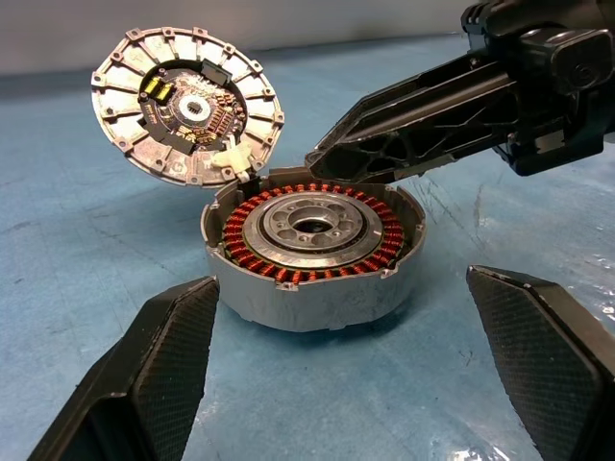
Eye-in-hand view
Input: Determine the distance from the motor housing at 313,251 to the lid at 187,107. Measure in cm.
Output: 9.9
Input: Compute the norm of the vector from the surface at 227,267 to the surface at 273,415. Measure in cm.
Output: 5.3
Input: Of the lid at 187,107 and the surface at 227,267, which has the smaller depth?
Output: surface at 227,267
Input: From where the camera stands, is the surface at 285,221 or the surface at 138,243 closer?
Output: surface at 285,221
